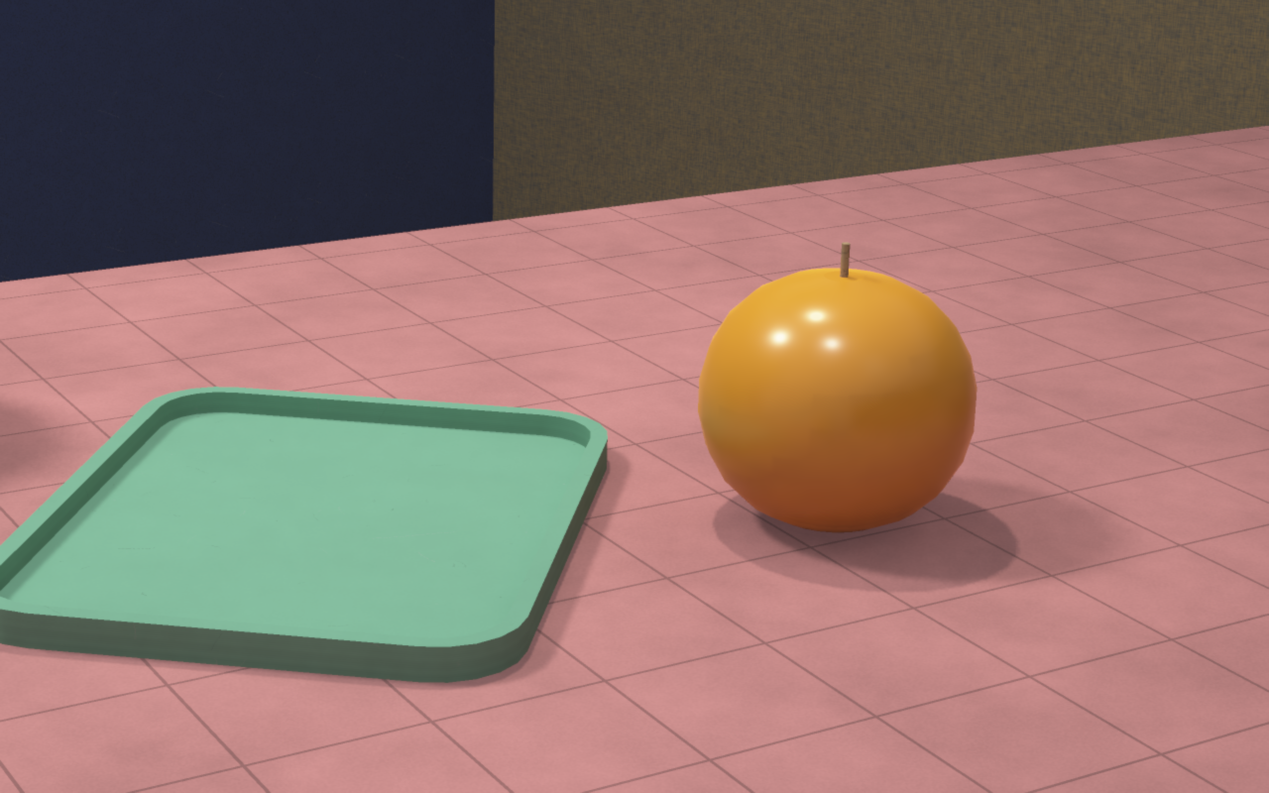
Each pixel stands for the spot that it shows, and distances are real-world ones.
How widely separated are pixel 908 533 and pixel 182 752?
0.247 meters

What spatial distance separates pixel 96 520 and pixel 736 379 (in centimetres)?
19.4

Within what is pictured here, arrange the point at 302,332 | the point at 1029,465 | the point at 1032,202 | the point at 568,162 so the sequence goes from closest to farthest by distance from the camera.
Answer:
the point at 1029,465 → the point at 302,332 → the point at 1032,202 → the point at 568,162

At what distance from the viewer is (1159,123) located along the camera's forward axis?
130.07 inches

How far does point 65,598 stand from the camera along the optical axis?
0.671 meters

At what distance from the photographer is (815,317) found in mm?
707

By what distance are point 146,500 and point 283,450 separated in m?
0.058

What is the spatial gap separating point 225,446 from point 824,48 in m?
2.912

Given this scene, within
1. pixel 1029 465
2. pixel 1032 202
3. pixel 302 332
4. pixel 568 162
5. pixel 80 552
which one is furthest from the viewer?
pixel 568 162

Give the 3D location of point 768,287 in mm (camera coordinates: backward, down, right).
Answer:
(-730, -32, 40)

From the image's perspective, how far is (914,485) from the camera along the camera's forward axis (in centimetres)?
71.2

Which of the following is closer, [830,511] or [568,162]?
[830,511]

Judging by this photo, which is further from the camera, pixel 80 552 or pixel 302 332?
pixel 302 332

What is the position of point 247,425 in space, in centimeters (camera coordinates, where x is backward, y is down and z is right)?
(-80.8, 1.0, -12.8)

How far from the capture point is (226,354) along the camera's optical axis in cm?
88.9

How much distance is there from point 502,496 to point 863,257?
0.329m

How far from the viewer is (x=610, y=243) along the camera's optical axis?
1048 millimetres

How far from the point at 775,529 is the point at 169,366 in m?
0.253

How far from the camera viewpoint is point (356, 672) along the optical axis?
2.084ft

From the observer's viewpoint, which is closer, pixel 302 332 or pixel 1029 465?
pixel 1029 465

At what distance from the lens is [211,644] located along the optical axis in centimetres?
63.9

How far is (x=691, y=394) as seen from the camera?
0.860 m

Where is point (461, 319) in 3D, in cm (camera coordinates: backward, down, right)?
(-93.7, -3.0, -6.6)
